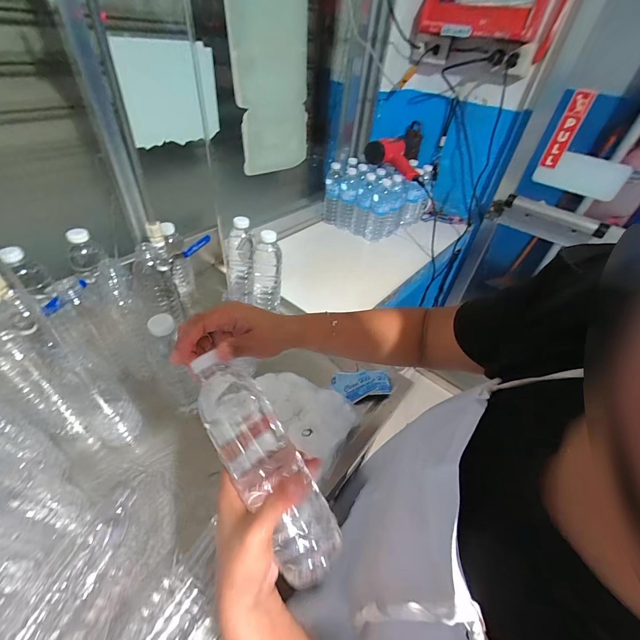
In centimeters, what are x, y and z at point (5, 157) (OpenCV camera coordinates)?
(-69.2, -35.8, 69.2)

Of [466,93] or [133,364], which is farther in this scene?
[466,93]

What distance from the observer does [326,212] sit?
111.9cm

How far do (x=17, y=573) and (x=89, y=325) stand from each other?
326 mm

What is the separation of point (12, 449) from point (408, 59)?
54.54 inches

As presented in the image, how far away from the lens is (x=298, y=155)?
3.083 feet

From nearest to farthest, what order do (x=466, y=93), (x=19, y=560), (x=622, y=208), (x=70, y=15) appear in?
(x=19, y=560) → (x=70, y=15) → (x=466, y=93) → (x=622, y=208)

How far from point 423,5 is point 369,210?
590 mm

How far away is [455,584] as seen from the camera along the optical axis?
18.8cm

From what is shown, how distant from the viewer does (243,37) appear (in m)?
0.77

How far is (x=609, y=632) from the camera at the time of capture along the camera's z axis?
0.14 m

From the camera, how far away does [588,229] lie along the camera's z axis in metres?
1.00

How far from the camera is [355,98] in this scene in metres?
1.03

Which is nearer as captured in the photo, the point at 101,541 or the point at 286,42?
the point at 101,541

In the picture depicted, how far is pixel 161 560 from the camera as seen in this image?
0.40 metres

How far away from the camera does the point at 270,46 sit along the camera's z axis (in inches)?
30.38

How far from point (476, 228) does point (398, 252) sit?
1.165 feet

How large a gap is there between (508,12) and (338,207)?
2.182 ft

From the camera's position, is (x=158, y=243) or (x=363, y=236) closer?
(x=158, y=243)

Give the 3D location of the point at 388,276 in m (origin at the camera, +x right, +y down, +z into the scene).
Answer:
(0.257, -0.161, 1.175)

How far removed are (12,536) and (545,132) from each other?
4.938 feet

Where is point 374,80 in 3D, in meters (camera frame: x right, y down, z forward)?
(0.168, -0.742, 0.972)

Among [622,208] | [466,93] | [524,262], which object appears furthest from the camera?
[524,262]
